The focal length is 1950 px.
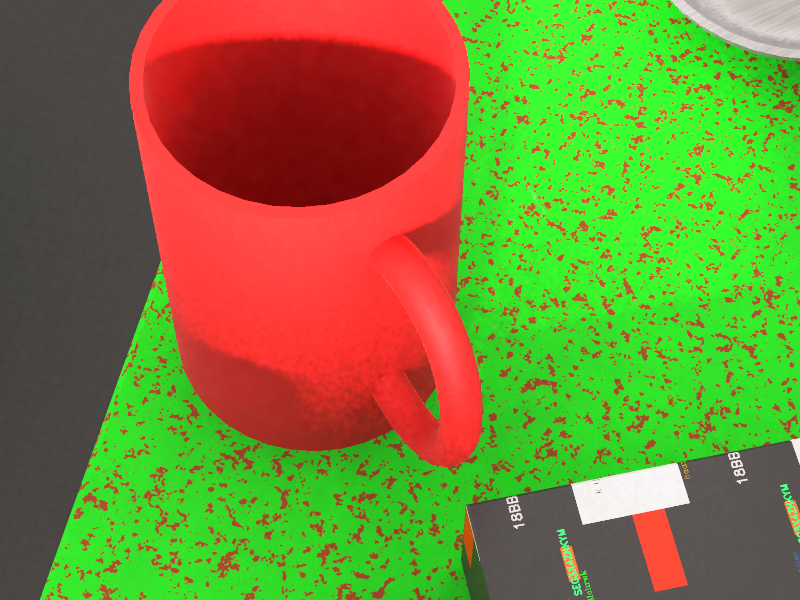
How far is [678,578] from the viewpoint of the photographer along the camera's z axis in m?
0.455

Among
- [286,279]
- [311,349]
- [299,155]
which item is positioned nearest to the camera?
[286,279]

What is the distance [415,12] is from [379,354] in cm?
8.4

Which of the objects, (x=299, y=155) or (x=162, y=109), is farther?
(x=299, y=155)

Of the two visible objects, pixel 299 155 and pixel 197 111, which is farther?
pixel 299 155

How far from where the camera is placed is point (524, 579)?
0.455m

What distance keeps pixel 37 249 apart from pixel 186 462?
1081 millimetres

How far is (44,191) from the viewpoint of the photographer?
1589mm

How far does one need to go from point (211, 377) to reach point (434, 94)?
0.094m

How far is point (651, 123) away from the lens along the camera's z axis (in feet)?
1.848

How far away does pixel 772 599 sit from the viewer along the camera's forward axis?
17.82 inches

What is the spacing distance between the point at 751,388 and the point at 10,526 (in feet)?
3.308

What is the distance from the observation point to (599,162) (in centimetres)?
55.6

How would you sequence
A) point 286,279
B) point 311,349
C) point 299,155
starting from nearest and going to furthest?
point 286,279, point 311,349, point 299,155

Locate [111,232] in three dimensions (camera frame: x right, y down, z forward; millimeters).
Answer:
(-232, -54, 1570)

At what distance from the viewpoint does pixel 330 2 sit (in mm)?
462

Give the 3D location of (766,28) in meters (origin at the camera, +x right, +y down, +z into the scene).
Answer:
(0.108, -0.080, 0.576)

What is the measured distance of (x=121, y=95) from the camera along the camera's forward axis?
163.7 centimetres

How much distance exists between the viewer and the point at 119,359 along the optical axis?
151.3 centimetres

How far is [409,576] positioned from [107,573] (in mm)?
76

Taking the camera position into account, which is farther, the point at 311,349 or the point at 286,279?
the point at 311,349

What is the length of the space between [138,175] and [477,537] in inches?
46.12

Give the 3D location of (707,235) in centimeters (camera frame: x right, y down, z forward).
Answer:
(8.6, -1.8, 54.5)
